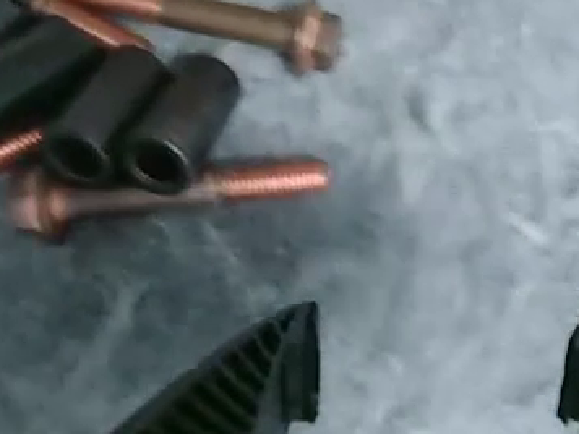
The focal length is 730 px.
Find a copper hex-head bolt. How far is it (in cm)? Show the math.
Pixel: (46, 204)
Edge pixels: (10, 205), (290, 196)
Apparent size = √((290 − 10)² + (205 − 196)²) = 280 px
Actual size ≈ 6.4 cm
Distance = focal length × actual size / apparent size = 730 × 6.4 / 280 = 16.7 cm
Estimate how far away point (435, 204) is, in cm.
18.7
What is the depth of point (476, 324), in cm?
17.8
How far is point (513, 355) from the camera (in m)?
0.177
